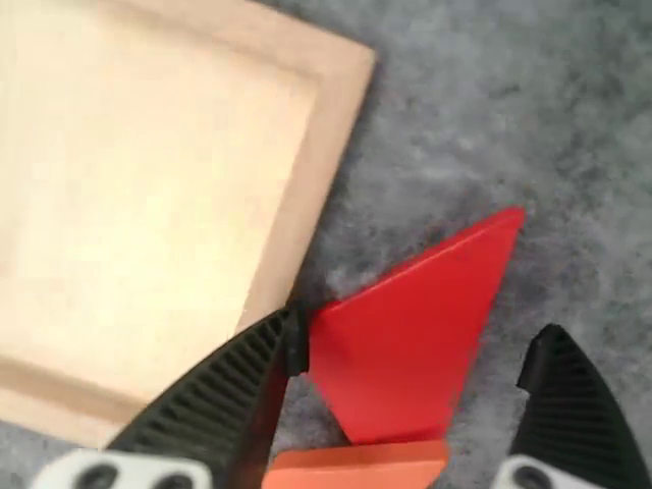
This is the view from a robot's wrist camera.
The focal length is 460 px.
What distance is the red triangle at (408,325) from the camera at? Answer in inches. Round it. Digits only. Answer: 5
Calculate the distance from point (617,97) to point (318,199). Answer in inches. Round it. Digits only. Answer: 3
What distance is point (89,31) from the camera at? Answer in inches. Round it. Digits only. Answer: 4
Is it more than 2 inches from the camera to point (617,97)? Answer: Yes.
